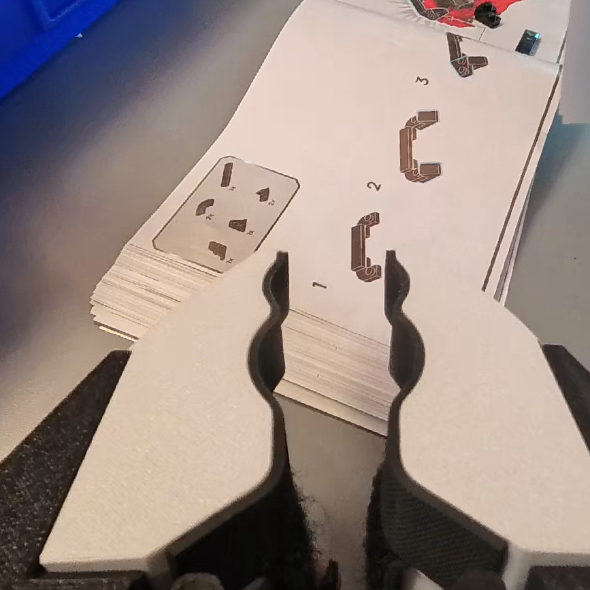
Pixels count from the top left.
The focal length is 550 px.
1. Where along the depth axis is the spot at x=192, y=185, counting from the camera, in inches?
~8.8 inches.
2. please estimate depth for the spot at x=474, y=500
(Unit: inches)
~2.7 inches.
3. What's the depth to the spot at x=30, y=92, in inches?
~10.0 inches.
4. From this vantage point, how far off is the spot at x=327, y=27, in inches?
~9.8 inches.
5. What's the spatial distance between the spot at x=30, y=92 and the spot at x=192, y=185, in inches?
~3.7 inches.
